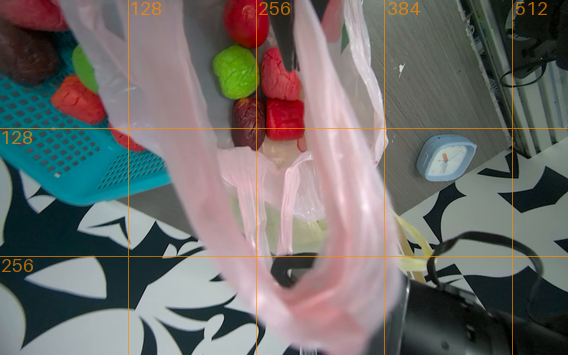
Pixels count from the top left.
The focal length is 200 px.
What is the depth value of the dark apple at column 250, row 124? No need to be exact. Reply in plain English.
Approximately 27 centimeters.
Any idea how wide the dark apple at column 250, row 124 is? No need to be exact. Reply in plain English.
5 centimeters or so.
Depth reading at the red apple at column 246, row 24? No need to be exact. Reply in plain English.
22 centimeters, roughly.
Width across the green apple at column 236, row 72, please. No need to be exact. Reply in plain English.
Around 5 centimeters across.
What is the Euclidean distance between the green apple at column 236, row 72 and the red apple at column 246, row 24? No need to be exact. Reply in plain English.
Best guess: 5 centimeters.
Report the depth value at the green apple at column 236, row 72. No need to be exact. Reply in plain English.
25 centimeters, roughly.
